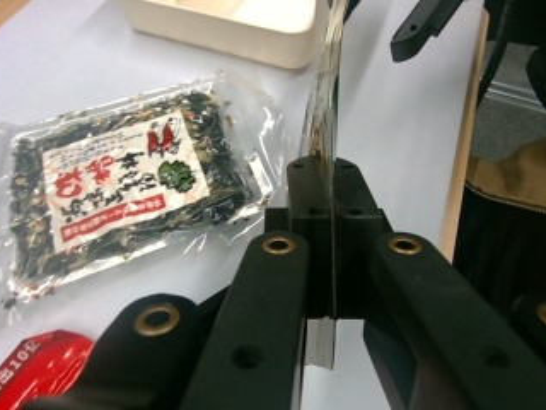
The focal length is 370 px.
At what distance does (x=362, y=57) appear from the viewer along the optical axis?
1.262 ft

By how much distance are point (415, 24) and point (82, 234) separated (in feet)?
0.841

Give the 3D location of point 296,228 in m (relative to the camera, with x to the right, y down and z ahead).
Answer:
(0.006, 0.006, 0.092)

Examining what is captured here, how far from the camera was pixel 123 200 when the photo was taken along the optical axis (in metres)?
0.290

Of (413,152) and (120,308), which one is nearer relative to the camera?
(120,308)

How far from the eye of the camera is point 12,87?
1.256 feet

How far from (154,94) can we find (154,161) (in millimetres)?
82

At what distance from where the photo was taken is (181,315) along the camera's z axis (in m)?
0.063

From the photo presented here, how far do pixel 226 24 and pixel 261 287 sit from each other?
13.34 inches

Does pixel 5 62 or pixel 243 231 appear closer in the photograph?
pixel 243 231

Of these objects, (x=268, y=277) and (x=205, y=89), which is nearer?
(x=268, y=277)

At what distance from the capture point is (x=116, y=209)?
0.938 ft

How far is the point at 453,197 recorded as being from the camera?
11.87 inches

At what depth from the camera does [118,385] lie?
0.050 meters

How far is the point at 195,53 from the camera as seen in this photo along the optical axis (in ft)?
1.300

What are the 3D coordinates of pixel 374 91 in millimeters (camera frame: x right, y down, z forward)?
(100, -112, 360)

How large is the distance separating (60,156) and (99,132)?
0.037 metres
